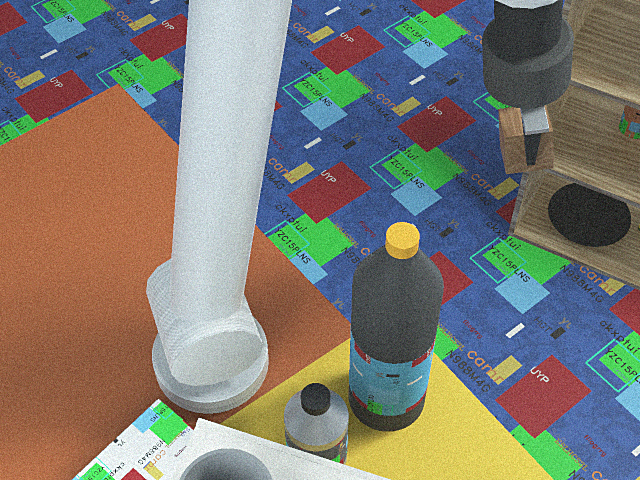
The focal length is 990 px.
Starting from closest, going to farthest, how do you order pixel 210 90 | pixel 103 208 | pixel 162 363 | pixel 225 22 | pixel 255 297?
1. pixel 225 22
2. pixel 210 90
3. pixel 162 363
4. pixel 255 297
5. pixel 103 208

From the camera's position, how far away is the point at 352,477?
0.794 meters

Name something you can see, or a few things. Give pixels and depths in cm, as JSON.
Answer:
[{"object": "cube", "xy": [517, 145], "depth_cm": 101.3}]

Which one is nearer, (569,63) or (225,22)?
(225,22)

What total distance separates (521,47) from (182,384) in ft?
1.721

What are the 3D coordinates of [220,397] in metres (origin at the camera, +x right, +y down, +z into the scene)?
(-0.111, 0.176, 1.105)

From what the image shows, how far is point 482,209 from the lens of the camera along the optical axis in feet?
8.007

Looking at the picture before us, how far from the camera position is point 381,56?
2.764m

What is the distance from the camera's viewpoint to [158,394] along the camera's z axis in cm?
114.5

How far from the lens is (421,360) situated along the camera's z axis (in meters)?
1.004

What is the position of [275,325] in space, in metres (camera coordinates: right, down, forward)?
(-0.054, 0.103, 1.200)

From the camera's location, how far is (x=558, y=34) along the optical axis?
89.1 cm

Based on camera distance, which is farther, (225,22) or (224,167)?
(224,167)

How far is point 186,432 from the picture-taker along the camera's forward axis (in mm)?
1047

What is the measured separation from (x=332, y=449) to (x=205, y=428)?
0.234 m

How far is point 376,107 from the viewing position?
8.688 feet

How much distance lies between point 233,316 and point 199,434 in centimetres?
23.5

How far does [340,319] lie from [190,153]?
0.413 meters
